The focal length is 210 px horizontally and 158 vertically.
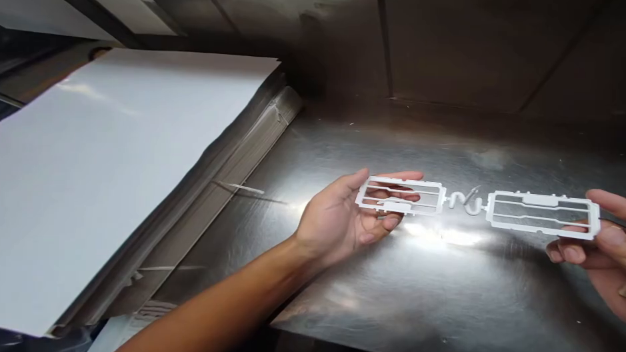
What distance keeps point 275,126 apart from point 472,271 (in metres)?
0.446

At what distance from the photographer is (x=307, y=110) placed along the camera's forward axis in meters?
0.498

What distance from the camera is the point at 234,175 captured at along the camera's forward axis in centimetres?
40.9

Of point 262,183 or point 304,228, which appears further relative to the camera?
point 262,183

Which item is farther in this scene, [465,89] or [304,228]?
[465,89]

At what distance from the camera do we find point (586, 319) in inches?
5.22

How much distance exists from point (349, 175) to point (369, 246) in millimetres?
155

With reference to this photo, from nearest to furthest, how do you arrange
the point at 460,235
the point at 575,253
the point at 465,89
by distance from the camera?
1. the point at 575,253
2. the point at 460,235
3. the point at 465,89

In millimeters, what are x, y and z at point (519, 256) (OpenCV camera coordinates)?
(262, 142, 195)

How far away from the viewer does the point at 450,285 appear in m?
0.212

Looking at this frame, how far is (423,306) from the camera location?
214 mm

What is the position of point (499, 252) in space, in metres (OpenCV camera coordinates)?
(0.238, 0.137, 0.208)

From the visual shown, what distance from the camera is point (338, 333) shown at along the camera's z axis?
0.786ft

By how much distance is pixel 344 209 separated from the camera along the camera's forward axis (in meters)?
0.212

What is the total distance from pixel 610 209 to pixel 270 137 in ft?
1.573

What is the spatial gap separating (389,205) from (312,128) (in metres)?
0.319

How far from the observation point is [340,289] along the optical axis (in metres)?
0.266

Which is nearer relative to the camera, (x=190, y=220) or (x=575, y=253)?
(x=575, y=253)

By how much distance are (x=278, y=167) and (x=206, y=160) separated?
0.101m

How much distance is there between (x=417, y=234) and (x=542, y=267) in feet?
0.582

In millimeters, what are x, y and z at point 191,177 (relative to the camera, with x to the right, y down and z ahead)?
(-139, 5, 346)

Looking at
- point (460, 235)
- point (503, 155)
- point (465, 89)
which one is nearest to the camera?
point (460, 235)

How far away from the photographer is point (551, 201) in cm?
12.3
